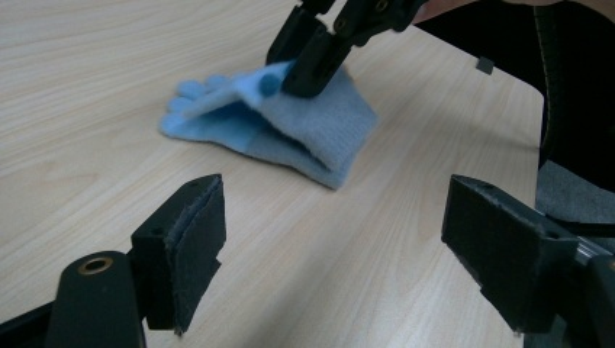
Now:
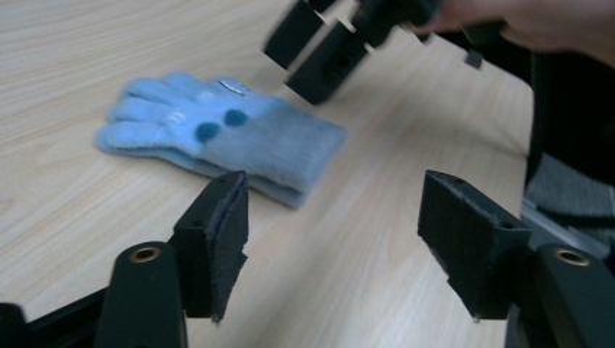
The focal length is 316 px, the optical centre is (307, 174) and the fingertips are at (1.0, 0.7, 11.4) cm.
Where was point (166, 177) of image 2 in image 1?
[220, 159]
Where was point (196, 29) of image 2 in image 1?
[230, 36]
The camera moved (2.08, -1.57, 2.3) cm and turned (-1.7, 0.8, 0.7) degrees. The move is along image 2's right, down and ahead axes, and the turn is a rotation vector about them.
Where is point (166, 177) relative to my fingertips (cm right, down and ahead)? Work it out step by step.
In image 1: (220, 159)
Lens distortion: small
Without the rotation = (220, 159) rotated by (1.7, -0.8, -0.7) degrees = (215, 151)
Disparity in x = 215 - 166 = 49 px
Pixels from centre = 215 - 307 = -92 px
Depth = (focal length × move right - pixels from centre × move ahead) / disparity = (316 × 2.08 - (-92) × 2.3) / 49 = (657.28 - (-211.6)) / 49 = 868.88 / 49 = 17.7 cm
Right of the camera = (x - centre x) × depth / focal length = (166 - 307) × 17.7 / 316 = -7.9 cm
Down from the camera = (y - centre y) × depth / focal length = (177 - 174) × 17.7 / 316 = 0.2 cm
Offset = (right, down, depth) - fingertips = (-7.9, 0.2, 17.7) - (1.0, 0.7, 11.4) = (-8.9, -0.5, 6.3) cm
Between the fingers? no
